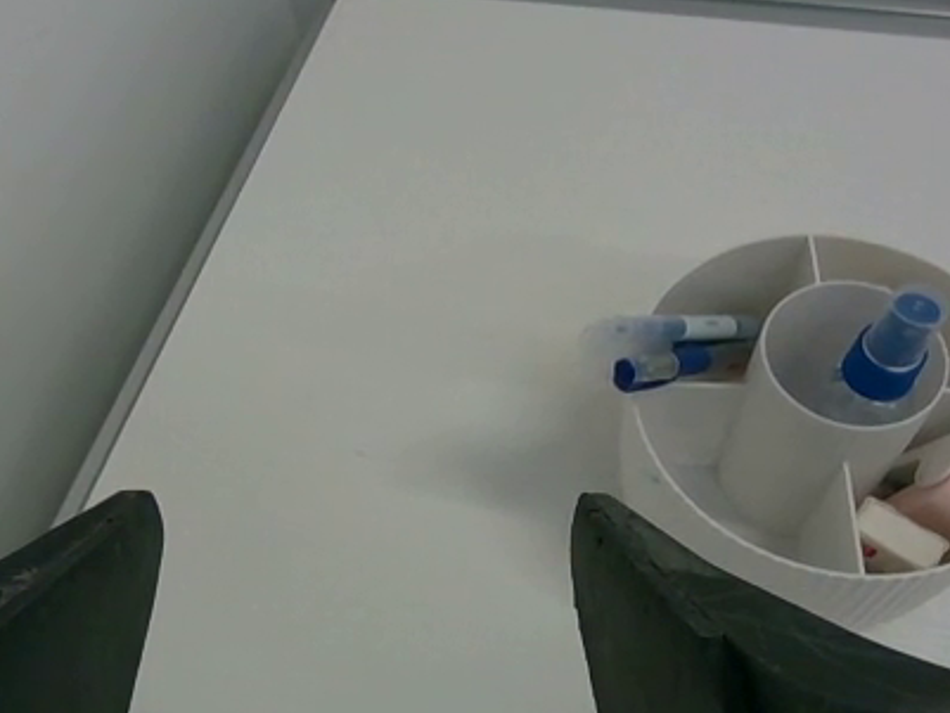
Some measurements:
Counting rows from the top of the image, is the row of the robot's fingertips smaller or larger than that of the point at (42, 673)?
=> Smaller.
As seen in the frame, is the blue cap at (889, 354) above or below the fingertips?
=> Above.
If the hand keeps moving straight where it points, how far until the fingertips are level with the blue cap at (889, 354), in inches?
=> Roughly 4.7 inches.
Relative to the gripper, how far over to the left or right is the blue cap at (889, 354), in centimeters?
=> 16.4 centimeters to the right.
